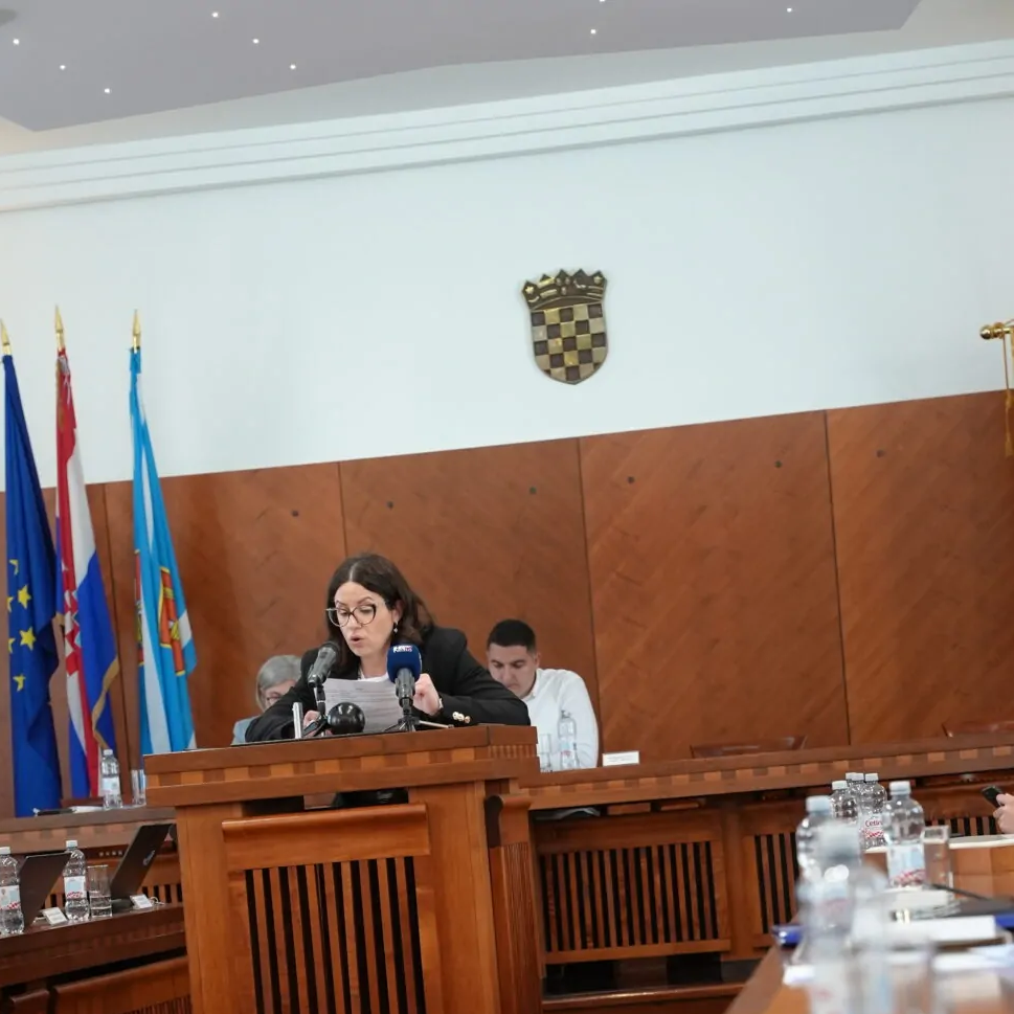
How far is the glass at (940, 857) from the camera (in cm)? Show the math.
Opposite edges: (936, 824), (940, 886)
Actual span across the view ≈ 11.0 cm
Span in the image = √((940 − 936)² + (886 − 824)²) = 62 px
Focal length ≈ 3260 px
Depth = focal length × actual span / span in the image = 3260 × 11.0 / 62 = 578.4 cm
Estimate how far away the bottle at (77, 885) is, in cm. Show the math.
Opposite edges: (72, 838), (77, 922)
Actual span across the view ≈ 22.6 cm
Span in the image = √((77 − 72)² + (922 − 838)²) = 84 px
Depth = focal length × actual span / span in the image = 3260 × 22.6 / 84 = 877.1 cm
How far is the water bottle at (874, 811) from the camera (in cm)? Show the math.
Opposite edges: (874, 773), (874, 847)
Actual span across the view ≈ 18.4 cm
Span in the image = 847 − 773 = 74 px
Depth = focal length × actual span / span in the image = 3260 × 18.4 / 74 = 810.6 cm
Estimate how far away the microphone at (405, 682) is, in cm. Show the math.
Opposite edges: (404, 643), (404, 730)
Actual span across the view ≈ 19.5 cm
Span in the image = 730 − 643 = 87 px
Depth = focal length × actual span / span in the image = 3260 × 19.5 / 87 = 730.7 cm
